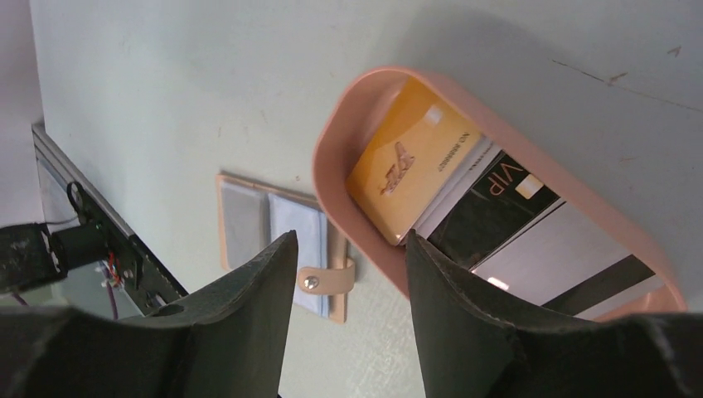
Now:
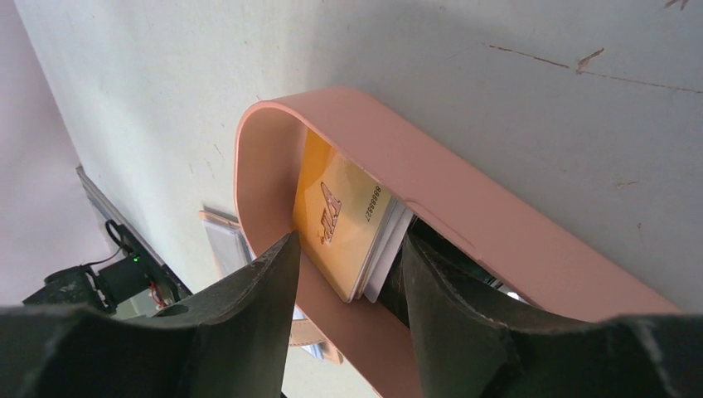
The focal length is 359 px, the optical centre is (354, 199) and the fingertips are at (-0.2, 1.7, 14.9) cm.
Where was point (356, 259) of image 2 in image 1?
[415, 207]
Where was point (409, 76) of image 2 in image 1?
[484, 73]
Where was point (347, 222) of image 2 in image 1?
[416, 174]
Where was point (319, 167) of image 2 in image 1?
[402, 128]
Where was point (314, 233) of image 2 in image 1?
[374, 186]
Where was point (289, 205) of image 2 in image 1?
[349, 163]
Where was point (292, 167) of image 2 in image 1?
[361, 130]
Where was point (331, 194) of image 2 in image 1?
[405, 151]
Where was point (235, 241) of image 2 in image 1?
[259, 203]
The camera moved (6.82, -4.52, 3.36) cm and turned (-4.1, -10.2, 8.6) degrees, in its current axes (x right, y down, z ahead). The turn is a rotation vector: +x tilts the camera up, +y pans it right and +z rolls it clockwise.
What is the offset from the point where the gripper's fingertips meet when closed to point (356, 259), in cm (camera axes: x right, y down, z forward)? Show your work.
In image 1: (415, 207)
Lens distortion: small
Without the rotation = (415, 207) rotated by (4.1, 10.2, -8.6) degrees = (482, 166)
Disparity in x = 482 − 356 = 126 px
Pixels from centre = 482 − 354 = 128 px
Depth = (focal length × move right − pixels from centre × move ahead) / disparity = (359 × 6.82 − 128 × 3.36) / 126 = (2448.38 − 430.08) / 126 = 2018.3 / 126 = 16.0 cm
Right of the camera = (x − centre x) × depth / focal length = (356 − 354) × 16.0 / 359 = 0.1 cm
Down from the camera = (y − centre y) × depth / focal length = (259 − 199) × 16.0 / 359 = 2.7 cm
From the fingertips = (right, down, depth) − fingertips = (0.1, 2.7, 16.0) − (-0.2, 1.7, 14.9) = (0.3, 1.0, 1.1) cm
If I closed now, would that point be between the fingertips? maybe
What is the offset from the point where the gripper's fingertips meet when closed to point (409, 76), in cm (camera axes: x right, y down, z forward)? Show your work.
In image 1: (484, 73)
Lens distortion: small
Without the rotation = (484, 73) rotated by (4.1, 10.2, -8.6) degrees = (542, 6)
Disparity in x = 542 − 409 = 133 px
Pixels from centre = 542 − 354 = 188 px
Depth = (focal length × move right − pixels from centre × move ahead) / disparity = (359 × 6.82 − 188 × 3.36) / 133 = (2448.38 − 631.68) / 133 = 1816.7 / 133 = 13.7 cm
Right of the camera = (x − centre x) × depth / focal length = (409 − 354) × 13.7 / 359 = 2.1 cm
Down from the camera = (y − centre y) × depth / focal length = (76 − 199) × 13.7 / 359 = -4.7 cm
From the fingertips = (right, down, depth) − fingertips = (2.1, -4.7, 13.7) − (-0.2, 1.7, 14.9) = (2.3, -6.4, -1.2) cm
If I closed now, would that point be between the fingertips? no
